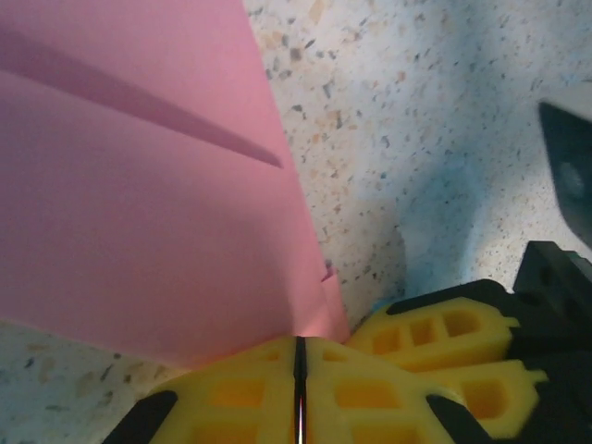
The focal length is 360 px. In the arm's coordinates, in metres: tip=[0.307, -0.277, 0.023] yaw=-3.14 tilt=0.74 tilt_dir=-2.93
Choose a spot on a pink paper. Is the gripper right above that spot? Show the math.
Pink paper: at (159, 240)
Spot straight below the gripper: (275, 334)
Offset right in the image ≈ -0.028 m
Offset up in the image ≈ 0.035 m
Image right, in the arm's axes = (cos(yaw), sin(yaw)) = (cos(-3.14), sin(-3.14)) = (-1.000, -0.002)
Image up, in the arm's axes = (-sin(yaw), cos(yaw)) = (0.002, -1.000)
Move = offset right * image right + offset up * image up = -0.028 * (-1.000, -0.002) + 0.035 * (0.002, -1.000) = (0.028, -0.035) m
Target = tip + move = (0.307, -0.277) + (0.028, -0.035) = (0.335, -0.312) m
Distance to move = sqrt(0.028^2 + (-0.035)^2) = 0.045 m
Lined up (within 0.02 m)? 0.045 >= 0.02, so no
